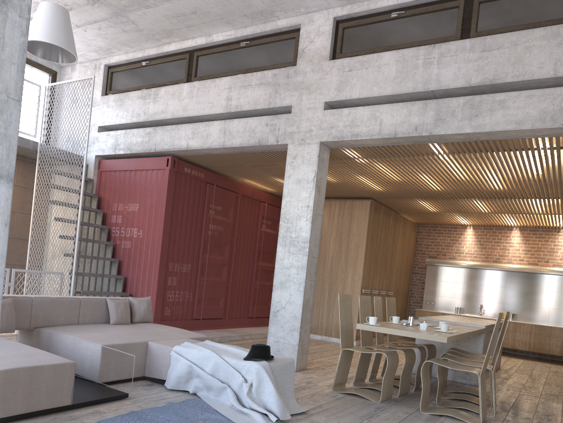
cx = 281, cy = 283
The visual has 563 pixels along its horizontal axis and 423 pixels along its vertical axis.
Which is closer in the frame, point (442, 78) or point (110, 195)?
point (442, 78)

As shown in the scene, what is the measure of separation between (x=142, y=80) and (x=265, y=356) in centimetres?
647

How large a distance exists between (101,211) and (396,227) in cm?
700

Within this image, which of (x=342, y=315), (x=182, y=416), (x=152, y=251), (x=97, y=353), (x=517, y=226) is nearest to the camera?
(x=182, y=416)

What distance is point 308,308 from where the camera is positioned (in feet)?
22.8

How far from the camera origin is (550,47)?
533 cm

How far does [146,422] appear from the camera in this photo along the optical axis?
3.90m

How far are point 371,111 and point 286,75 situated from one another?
1.54 meters

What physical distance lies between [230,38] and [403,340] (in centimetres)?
843

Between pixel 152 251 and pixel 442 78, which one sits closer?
pixel 442 78

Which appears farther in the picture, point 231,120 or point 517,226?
point 517,226

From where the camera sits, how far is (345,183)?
936 centimetres

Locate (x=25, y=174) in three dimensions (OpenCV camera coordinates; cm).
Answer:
(-496, -212, 932)

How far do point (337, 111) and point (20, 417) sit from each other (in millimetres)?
5285

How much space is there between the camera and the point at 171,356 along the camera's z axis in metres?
5.15

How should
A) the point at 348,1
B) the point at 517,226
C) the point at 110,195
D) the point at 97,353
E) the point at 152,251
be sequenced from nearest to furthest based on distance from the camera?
the point at 97,353, the point at 348,1, the point at 152,251, the point at 110,195, the point at 517,226

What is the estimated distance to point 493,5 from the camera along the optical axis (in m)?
5.76

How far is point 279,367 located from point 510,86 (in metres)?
4.23

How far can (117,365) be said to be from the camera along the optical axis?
5.04m

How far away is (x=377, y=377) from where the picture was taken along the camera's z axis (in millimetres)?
7124

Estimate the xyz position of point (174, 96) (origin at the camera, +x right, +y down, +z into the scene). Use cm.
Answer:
(-184, -322, 825)

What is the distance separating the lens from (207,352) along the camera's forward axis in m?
4.91

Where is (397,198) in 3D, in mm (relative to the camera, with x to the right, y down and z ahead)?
(2496, -1848, 10349)
